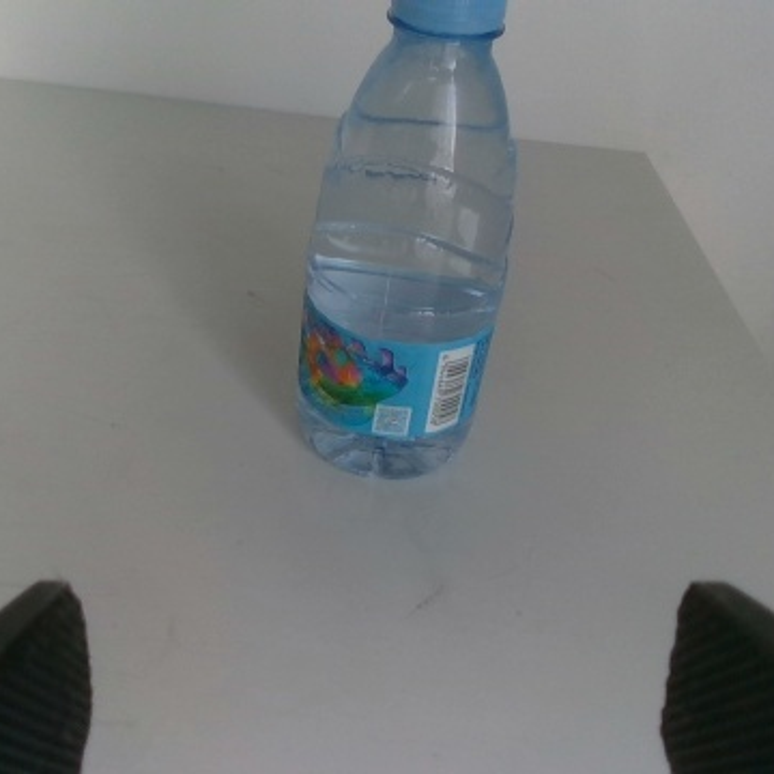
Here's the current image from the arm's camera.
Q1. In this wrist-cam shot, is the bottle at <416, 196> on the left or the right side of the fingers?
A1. right

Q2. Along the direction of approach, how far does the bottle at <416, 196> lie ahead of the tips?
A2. 18.3cm

